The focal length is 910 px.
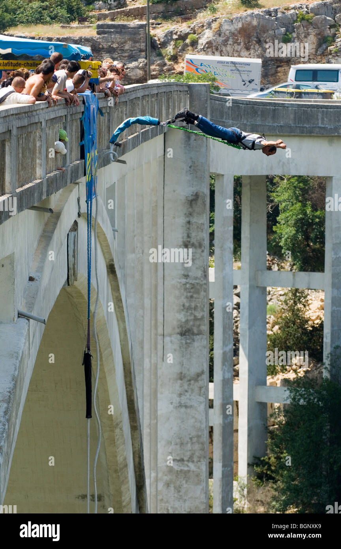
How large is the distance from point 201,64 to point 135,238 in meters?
21.5

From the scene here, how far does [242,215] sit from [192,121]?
12400 mm

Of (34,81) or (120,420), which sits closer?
(34,81)

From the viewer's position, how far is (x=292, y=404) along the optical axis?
2303 cm

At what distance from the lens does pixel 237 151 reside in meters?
20.7

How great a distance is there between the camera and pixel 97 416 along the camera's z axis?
9.04 m

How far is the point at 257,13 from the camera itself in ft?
144

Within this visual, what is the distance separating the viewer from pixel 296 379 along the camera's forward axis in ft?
80.3

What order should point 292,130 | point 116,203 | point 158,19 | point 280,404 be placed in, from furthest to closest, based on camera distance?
point 158,19
point 280,404
point 292,130
point 116,203

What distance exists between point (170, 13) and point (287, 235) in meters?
20.8

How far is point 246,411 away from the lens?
2441 cm

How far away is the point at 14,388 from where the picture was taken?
17.5 ft

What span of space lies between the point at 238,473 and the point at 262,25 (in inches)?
997

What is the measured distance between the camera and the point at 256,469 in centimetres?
2478

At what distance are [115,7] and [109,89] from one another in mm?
40658

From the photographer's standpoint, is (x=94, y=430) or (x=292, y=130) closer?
(x=94, y=430)

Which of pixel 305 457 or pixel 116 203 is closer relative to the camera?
pixel 116 203

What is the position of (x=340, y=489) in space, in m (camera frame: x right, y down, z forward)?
(4.13, 5.24, 22.25)

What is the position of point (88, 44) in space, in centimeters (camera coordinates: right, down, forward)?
(-400, -1122, 4462)

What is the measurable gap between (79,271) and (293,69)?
25.8 metres

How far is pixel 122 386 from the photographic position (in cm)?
1340
